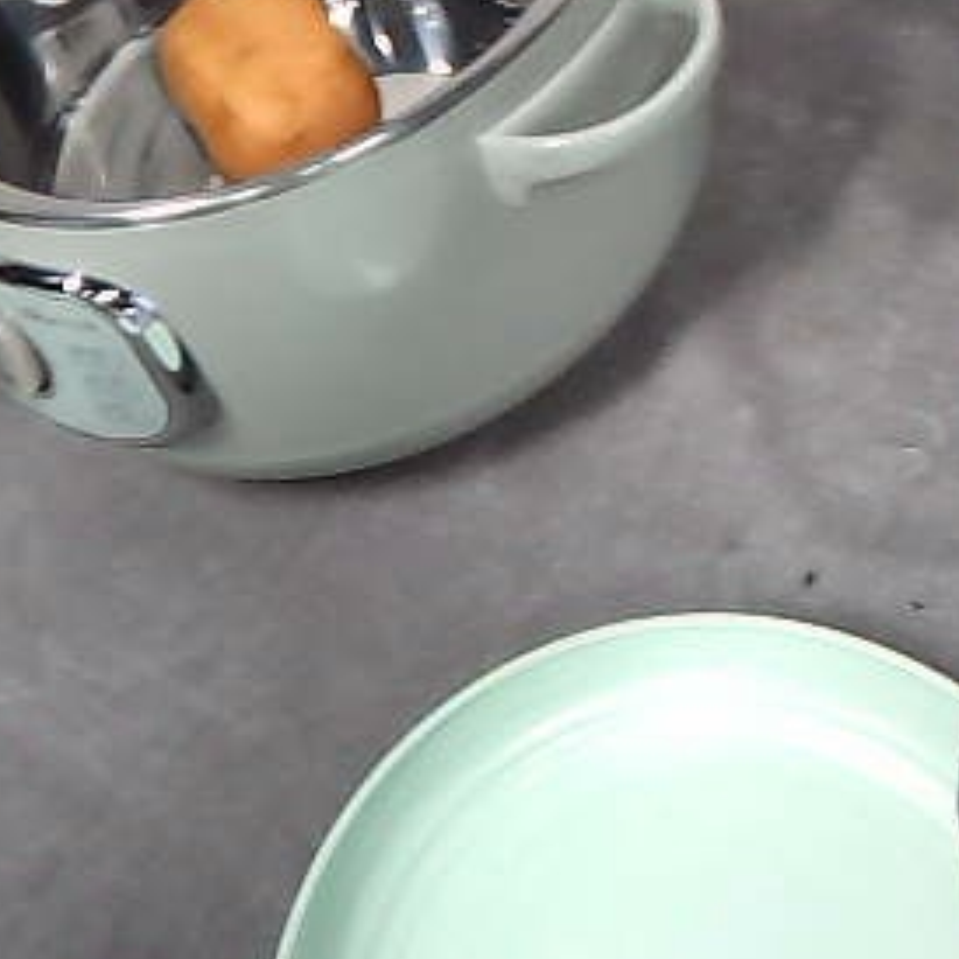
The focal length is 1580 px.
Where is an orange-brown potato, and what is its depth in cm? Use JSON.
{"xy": [257, 64], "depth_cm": 46.4}
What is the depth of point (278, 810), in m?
0.429
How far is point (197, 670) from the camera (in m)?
0.463
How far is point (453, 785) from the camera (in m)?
0.401
